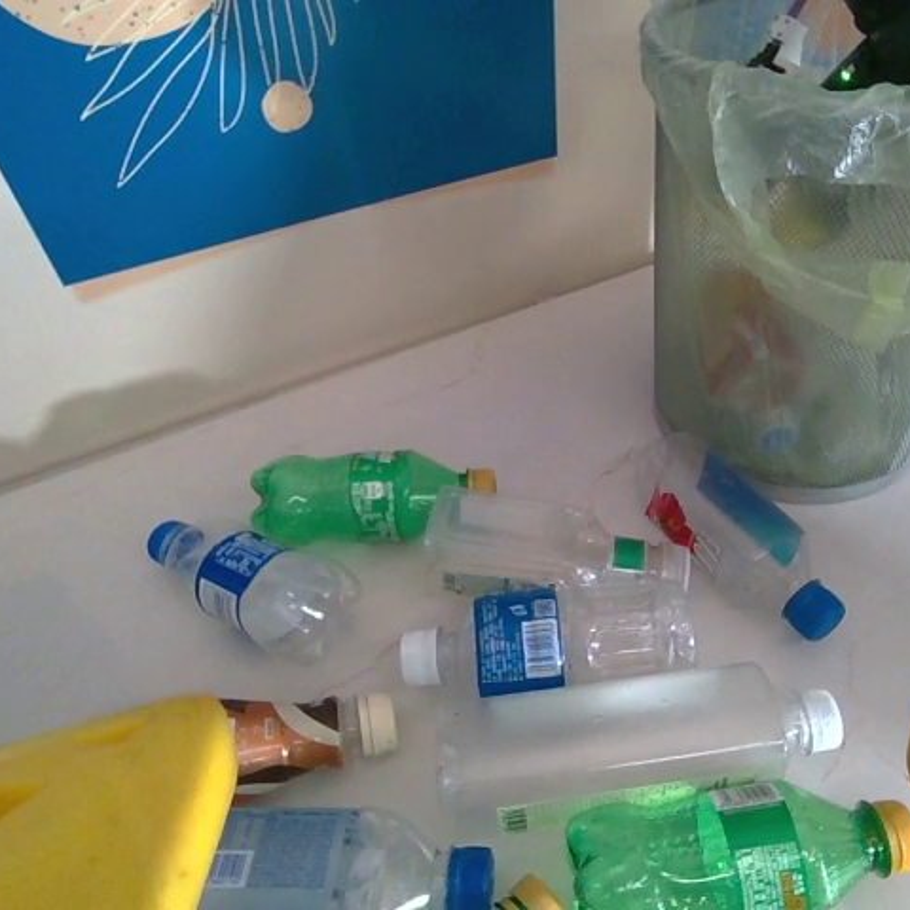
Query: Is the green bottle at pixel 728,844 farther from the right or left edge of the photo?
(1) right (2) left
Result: 2
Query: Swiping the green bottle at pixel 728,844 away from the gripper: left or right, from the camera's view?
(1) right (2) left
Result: 1
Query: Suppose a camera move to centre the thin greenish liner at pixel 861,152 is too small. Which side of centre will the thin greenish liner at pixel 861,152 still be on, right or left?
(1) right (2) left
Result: 1
